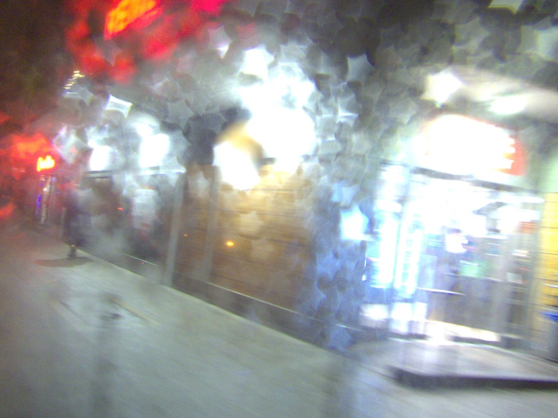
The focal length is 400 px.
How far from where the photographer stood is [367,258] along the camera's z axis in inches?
210

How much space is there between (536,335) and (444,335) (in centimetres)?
124

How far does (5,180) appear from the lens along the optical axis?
25.5m

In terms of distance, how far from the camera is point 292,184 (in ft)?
19.6

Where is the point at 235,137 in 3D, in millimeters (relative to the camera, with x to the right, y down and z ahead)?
(-763, -1200, 7074)

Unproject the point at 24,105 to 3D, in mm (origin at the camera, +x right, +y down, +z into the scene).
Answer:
(-13523, -5287, 20824)

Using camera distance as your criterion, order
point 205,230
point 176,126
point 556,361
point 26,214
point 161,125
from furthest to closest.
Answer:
point 26,214 → point 161,125 → point 176,126 → point 205,230 → point 556,361

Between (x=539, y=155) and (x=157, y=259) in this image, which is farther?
(x=157, y=259)

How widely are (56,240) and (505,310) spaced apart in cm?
1400

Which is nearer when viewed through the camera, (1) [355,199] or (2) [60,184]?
(1) [355,199]

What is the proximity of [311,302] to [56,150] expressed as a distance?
15.1 m

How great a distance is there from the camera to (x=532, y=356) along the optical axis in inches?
228

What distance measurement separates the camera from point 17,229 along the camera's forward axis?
16377 mm

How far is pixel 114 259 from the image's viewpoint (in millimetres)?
10345

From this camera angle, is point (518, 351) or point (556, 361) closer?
point (556, 361)

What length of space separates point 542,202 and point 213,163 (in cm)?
533

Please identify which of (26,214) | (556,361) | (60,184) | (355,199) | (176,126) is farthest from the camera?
(26,214)

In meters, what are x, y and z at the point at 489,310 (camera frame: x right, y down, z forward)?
(3.67, 1.72, 7.23)

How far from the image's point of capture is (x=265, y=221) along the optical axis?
6258 millimetres

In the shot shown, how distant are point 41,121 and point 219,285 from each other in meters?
8.06

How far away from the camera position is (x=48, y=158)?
16636 millimetres

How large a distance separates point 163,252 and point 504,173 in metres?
6.26

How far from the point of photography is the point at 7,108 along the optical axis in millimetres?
23236
